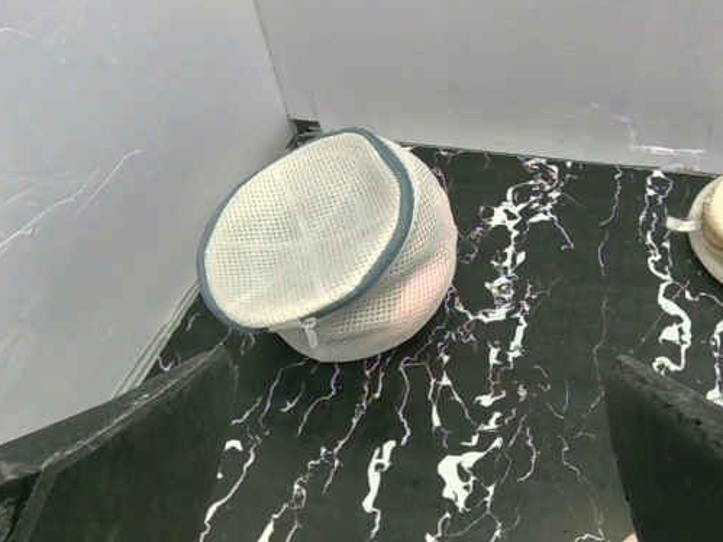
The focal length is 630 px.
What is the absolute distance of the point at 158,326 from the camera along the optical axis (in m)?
0.547

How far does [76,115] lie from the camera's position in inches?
18.26

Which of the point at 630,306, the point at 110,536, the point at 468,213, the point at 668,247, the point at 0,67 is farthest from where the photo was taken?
the point at 468,213

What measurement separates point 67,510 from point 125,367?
18.82 inches

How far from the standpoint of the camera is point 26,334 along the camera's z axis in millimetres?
451

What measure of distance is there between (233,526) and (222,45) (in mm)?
426

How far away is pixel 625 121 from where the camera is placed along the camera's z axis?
59.1cm

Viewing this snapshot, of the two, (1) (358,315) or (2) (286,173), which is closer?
(1) (358,315)

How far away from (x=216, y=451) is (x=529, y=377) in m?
0.343

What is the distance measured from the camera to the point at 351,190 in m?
0.446

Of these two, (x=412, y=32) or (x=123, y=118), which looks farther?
(x=412, y=32)

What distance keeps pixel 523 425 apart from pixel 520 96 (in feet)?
1.123

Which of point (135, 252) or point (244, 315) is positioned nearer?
point (244, 315)

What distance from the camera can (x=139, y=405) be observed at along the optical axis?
0.364 feet

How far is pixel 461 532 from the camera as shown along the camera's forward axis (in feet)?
1.245

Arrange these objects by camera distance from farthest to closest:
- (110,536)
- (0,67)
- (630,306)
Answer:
(630,306) → (0,67) → (110,536)

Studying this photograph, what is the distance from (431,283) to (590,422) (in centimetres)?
14.8

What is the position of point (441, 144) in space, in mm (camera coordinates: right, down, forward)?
(87, -136, 674)

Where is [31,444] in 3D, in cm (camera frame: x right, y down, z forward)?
(-4.8, 2.5, 9.6)

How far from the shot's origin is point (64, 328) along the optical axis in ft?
1.574

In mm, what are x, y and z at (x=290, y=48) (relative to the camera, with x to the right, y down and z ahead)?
(-72, -232, 672)

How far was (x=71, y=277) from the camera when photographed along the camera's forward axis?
479 mm

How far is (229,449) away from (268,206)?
17.7 centimetres
